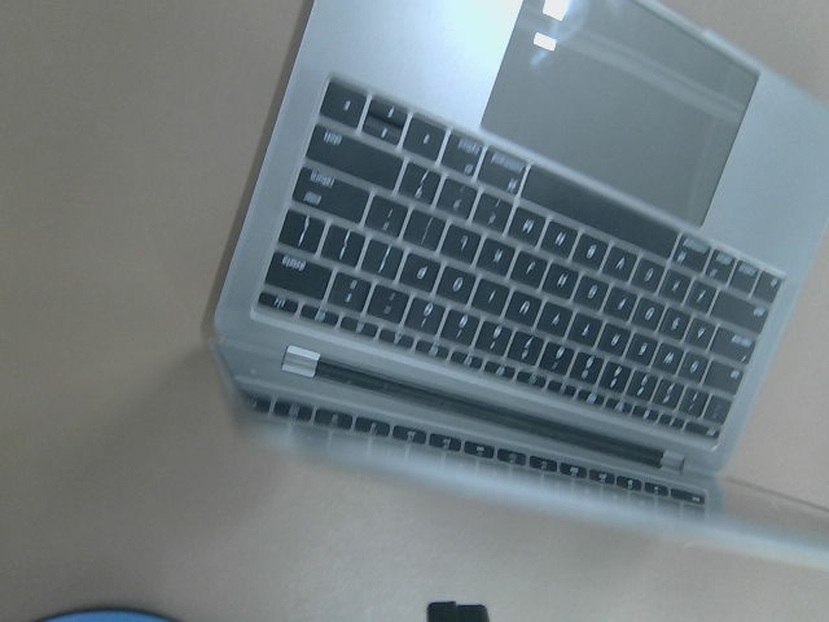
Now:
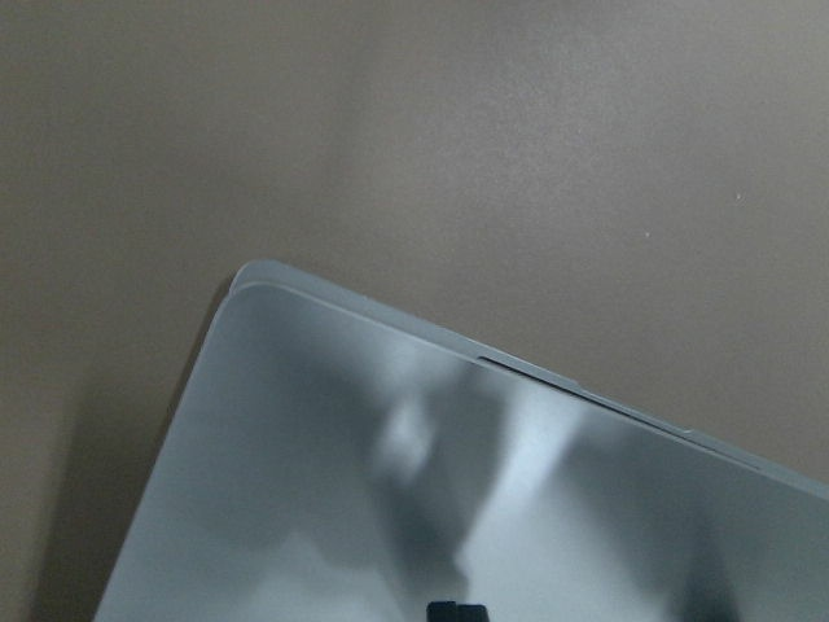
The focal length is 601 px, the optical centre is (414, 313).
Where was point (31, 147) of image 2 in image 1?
out of view
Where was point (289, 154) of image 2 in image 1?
out of view
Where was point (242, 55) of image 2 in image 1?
out of view
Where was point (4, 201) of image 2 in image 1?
out of view
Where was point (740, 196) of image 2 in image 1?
out of view
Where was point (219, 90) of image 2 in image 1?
out of view
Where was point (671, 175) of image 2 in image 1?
out of view
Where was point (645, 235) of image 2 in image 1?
out of view
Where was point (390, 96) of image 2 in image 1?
out of view
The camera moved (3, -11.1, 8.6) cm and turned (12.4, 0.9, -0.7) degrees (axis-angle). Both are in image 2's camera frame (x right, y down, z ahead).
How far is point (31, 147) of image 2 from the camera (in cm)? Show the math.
In image 1: out of view, so can't triangulate
Depth: about 18.0 cm
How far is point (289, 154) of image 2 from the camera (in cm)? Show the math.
In image 1: out of view, so can't triangulate
Depth: about 20.2 cm
